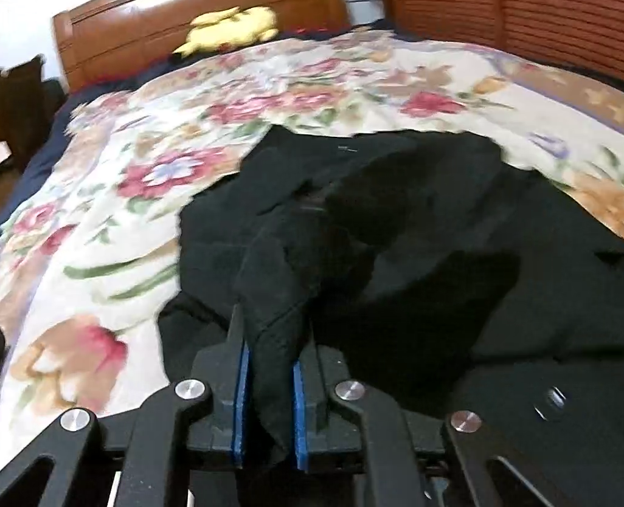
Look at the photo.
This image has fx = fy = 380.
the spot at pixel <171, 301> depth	0.333 m
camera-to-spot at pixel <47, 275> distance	0.435 m
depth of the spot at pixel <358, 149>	0.522 m
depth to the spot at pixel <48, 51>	1.338 m
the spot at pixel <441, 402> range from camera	0.226 m
